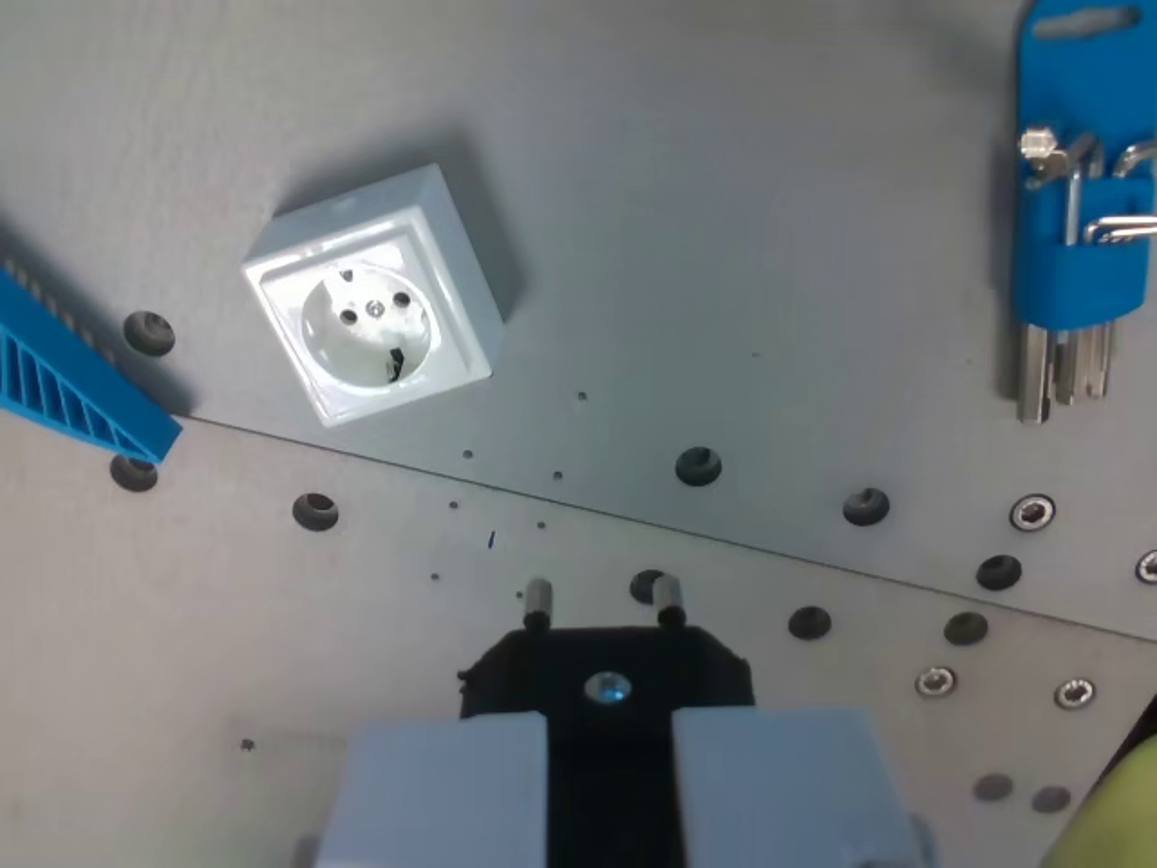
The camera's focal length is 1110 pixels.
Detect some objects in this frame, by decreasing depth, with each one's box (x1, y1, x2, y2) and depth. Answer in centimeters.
- blue plastic part: [0, 271, 181, 463], 38.2 cm
- white power socket: [244, 165, 504, 427], 36.0 cm
- blue plastic part: [1012, 0, 1157, 331], 35.8 cm
- blue hex key set: [1012, 0, 1157, 423], 35.8 cm

